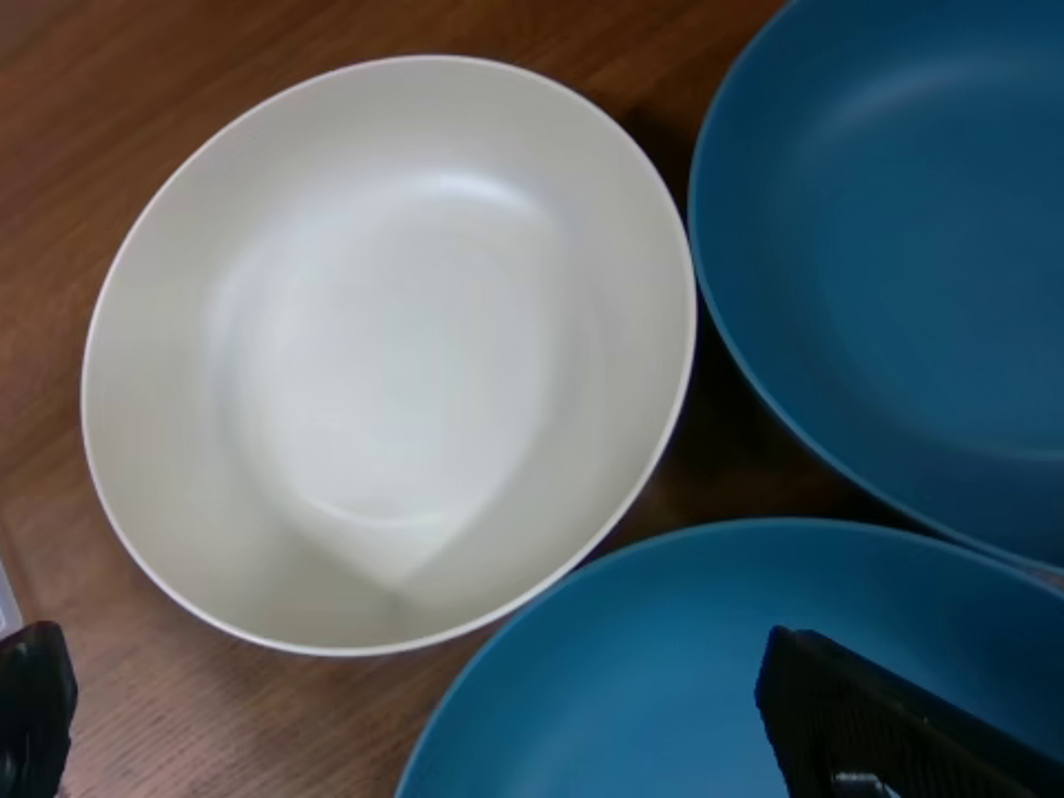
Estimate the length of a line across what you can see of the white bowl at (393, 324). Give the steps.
True size ≈ 20.0 cm
Edges: (120, 534), (657, 176)
Size in the image = √((657 − 120)² + (534 − 176)²) = 645 px
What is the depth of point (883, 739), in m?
0.07
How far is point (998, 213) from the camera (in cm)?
23.3
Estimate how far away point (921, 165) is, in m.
0.24
